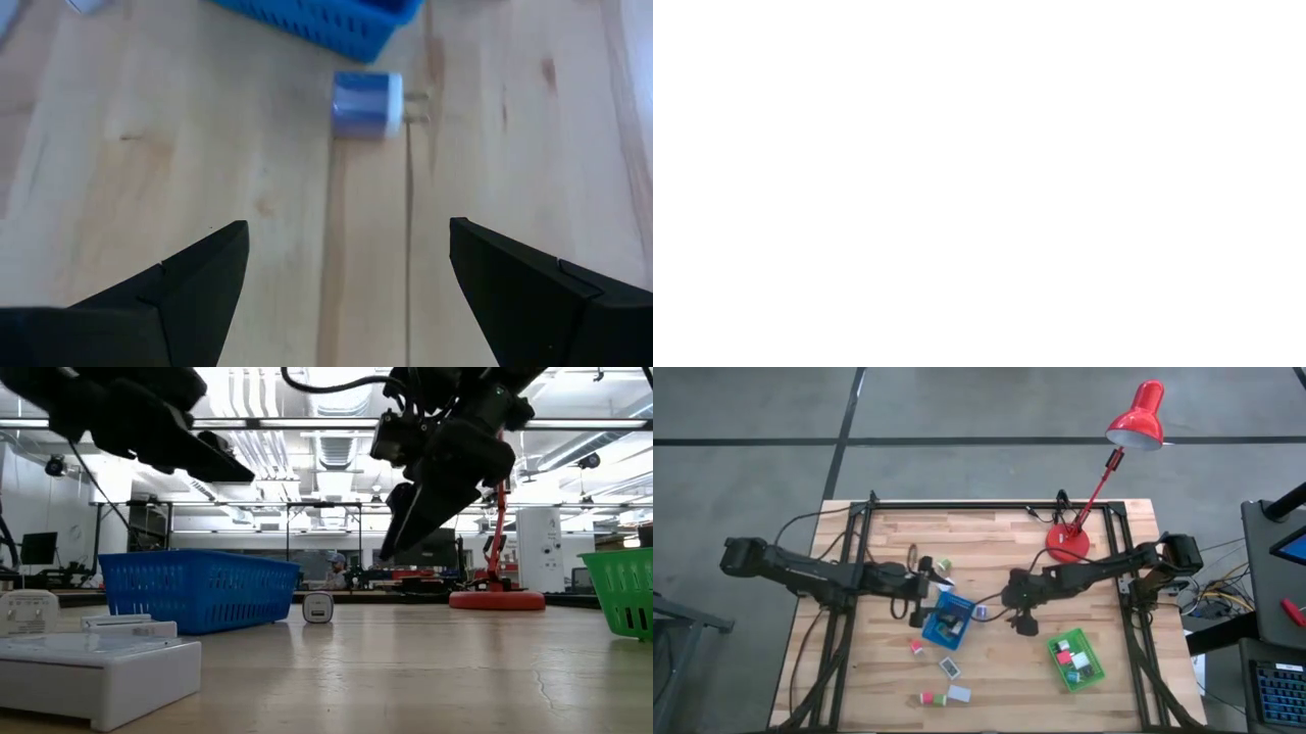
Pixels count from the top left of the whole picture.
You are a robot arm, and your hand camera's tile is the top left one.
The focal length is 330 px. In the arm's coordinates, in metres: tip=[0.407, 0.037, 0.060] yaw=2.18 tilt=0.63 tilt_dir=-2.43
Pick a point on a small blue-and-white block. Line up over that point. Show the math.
Small blue-and-white block: pixel (367, 102)
Where the gripper would land: (354, 250)
Gap right in the picture ≈ 0.007 m
Gap up in the picture ≈ 0.068 m
Picture right, in the arm's axes = (cos(yaw), sin(yaw)) = (cos(2.18), sin(2.18)) = (-0.572, 0.820)
Picture up, in the arm's axes = (-sin(yaw), cos(yaw)) = (-0.820, -0.572)
Move = gap right × picture right + gap up × picture up = 0.007 × (-0.572, 0.820) + 0.068 × (-0.820, -0.572) = (-0.060, -0.033) m
Target = tip + move = (0.407, 0.037) + (-0.060, -0.033) = (0.347, 0.004) m
Length of the move = √((-0.060)² + (-0.033)²) = 0.068 m
Lined up to begin with (within 0.02 m)? 0.068 ≥ 0.02, so no
